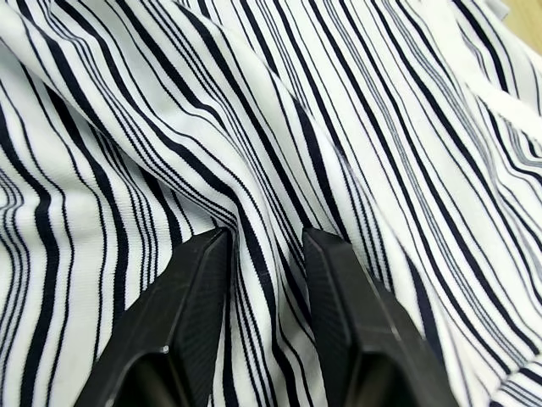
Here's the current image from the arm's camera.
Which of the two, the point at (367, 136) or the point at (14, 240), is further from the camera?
point at (367, 136)
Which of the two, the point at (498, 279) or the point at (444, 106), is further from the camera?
point at (444, 106)
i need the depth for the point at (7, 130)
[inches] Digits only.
3.4
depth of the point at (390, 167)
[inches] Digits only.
4.2
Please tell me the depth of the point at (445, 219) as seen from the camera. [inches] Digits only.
4.1
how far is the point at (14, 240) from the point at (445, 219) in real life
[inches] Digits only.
6.0
